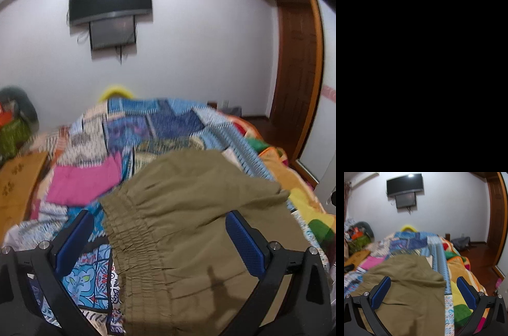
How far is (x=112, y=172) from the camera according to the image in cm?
41.0

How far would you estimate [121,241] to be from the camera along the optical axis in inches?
8.09

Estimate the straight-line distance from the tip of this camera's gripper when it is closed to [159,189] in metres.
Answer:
0.153

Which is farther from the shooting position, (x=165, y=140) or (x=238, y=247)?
(x=165, y=140)

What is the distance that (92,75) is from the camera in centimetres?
112.4

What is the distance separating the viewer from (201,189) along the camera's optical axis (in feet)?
0.879

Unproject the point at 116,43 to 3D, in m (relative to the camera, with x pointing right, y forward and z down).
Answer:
(-0.415, 0.959, -1.037)

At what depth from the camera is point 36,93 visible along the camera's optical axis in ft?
3.247

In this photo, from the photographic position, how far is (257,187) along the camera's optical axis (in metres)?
0.293

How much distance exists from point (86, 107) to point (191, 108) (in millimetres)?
1124

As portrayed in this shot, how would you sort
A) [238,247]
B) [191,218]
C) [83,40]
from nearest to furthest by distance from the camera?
1. [238,247]
2. [191,218]
3. [83,40]

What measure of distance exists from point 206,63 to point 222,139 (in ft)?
4.337

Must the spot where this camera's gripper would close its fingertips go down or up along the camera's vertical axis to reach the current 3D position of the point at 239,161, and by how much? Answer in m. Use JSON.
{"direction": "up", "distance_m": 0.054}

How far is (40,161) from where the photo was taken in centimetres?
53.5

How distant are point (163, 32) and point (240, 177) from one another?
1.464m

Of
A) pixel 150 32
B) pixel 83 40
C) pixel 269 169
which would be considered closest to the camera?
pixel 269 169

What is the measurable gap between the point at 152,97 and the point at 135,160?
1.228 metres

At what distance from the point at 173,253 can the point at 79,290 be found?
167 mm

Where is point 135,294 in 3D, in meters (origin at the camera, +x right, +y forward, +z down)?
(-0.035, 0.138, 0.147)

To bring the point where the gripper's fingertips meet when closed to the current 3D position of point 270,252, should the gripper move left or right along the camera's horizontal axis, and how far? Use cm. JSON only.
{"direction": "right", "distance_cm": 6.1}

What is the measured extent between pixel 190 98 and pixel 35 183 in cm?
158.1

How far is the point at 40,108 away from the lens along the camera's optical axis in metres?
1.089

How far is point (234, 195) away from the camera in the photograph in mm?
262

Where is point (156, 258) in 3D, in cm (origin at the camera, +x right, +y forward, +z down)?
(-1.3, 17.9, 11.6)

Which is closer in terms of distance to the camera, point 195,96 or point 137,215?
point 137,215

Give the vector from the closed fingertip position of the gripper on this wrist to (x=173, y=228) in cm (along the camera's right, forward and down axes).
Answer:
(1.6, 8.9, 5.4)

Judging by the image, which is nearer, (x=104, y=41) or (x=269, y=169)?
(x=269, y=169)
